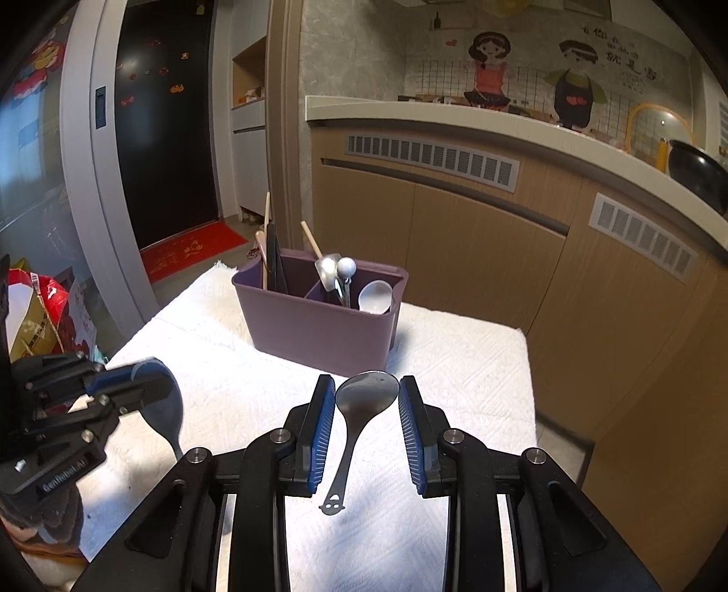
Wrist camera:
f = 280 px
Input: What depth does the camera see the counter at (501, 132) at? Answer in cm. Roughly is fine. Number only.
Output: 48
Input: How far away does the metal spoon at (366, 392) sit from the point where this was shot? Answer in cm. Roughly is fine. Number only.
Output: 12
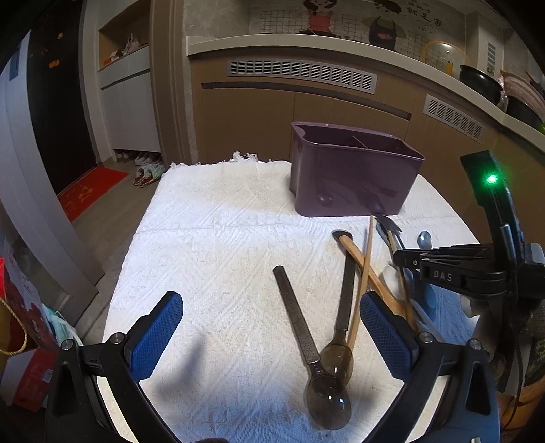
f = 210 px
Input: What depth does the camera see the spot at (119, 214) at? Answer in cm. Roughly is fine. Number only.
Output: 103
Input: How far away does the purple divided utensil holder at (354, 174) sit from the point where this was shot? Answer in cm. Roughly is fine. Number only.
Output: 24
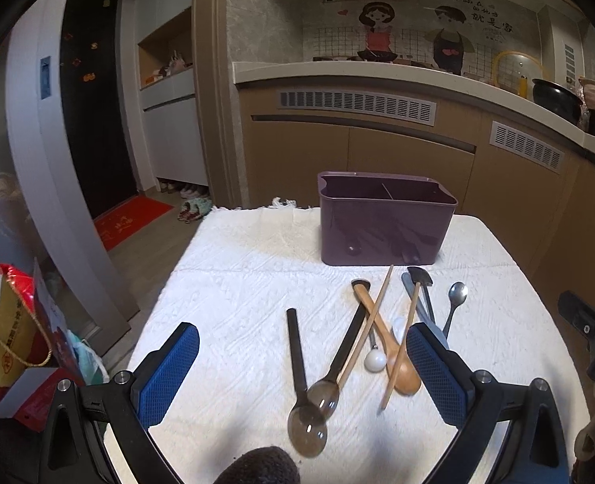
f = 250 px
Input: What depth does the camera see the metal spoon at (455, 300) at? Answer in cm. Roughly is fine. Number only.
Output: 27
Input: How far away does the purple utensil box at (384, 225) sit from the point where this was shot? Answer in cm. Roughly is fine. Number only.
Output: 30
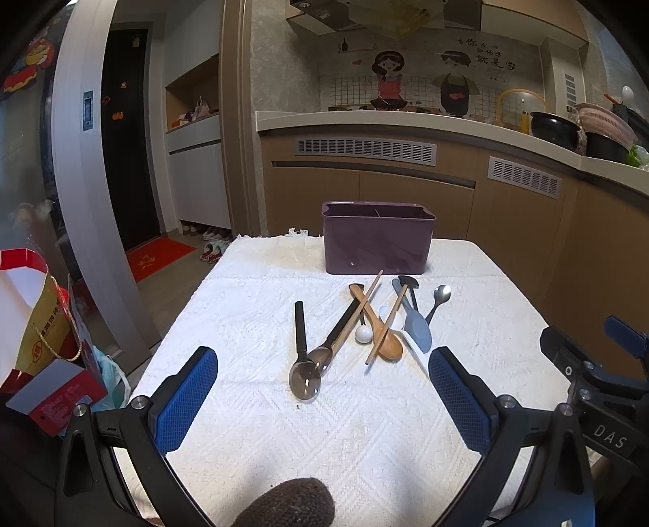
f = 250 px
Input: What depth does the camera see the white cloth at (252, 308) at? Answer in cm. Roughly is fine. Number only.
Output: 35
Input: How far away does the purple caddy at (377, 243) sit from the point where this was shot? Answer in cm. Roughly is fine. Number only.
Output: 40
